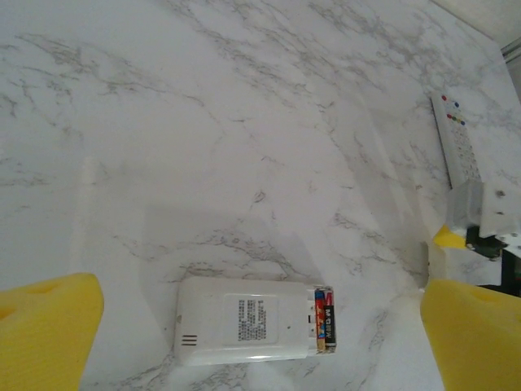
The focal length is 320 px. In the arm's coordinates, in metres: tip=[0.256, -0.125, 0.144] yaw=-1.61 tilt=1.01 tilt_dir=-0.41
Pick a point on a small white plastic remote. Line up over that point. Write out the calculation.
Small white plastic remote: at (460, 159)
Going straight down, the gripper lands at: (157, 307)
Gap right in the image ~ 0.356 m
Gap up in the image ~ 0.195 m
Image right, in the arm's axes = (cos(yaw), sin(yaw)) = (cos(-1.61), sin(-1.61)) = (-0.039, -0.999)
Image up, in the arm's axes = (-sin(yaw), cos(yaw)) = (0.999, -0.039)
Move = gap right * image right + gap up * image up = 0.356 * (-0.039, -0.999) + 0.195 * (0.999, -0.039) = (0.181, -0.363) m
Goal = tip + move = (0.256, -0.125) + (0.181, -0.363) = (0.437, -0.488) m
Length of the move = sqrt(0.181**2 + (-0.363)**2) = 0.406 m
Lined up before moving (within 0.02 m)? 0.406 >= 0.02, so no
